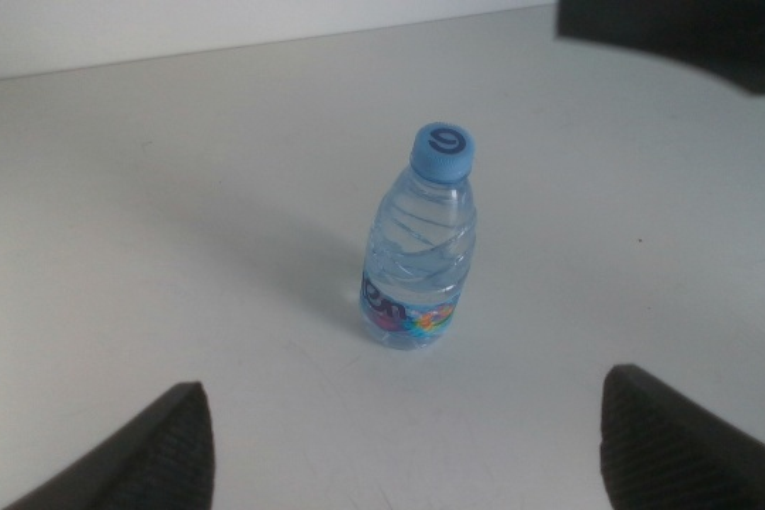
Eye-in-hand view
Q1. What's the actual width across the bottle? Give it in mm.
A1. 59

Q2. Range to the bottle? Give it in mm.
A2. 338

